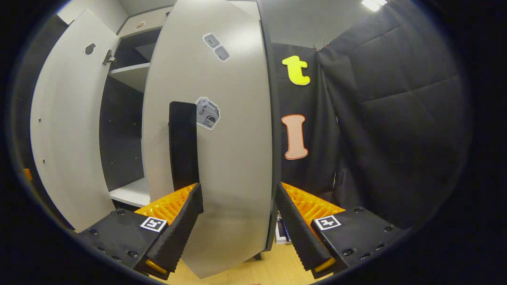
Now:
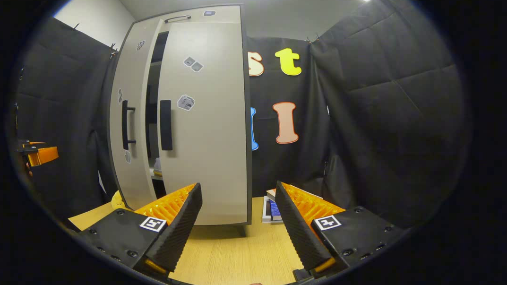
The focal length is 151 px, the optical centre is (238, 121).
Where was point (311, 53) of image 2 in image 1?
[319, 61]
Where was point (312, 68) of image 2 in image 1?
[319, 77]
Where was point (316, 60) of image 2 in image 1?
[325, 69]
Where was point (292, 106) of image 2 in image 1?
[301, 118]
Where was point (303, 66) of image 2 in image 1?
[311, 76]
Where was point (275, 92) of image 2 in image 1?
[284, 104]
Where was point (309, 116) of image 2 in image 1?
[318, 129]
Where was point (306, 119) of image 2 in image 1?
[315, 133]
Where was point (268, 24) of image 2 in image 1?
[273, 29]
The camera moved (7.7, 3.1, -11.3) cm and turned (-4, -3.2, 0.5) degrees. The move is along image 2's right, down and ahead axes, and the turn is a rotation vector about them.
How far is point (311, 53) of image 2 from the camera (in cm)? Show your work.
In image 1: (319, 61)
Lens distortion: too large to triangulate
Estimated depth ≈ 101.1 cm
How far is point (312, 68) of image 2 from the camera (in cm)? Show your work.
In image 1: (319, 77)
Lens distortion: too large to triangulate
Estimated depth ≈ 100.3 cm
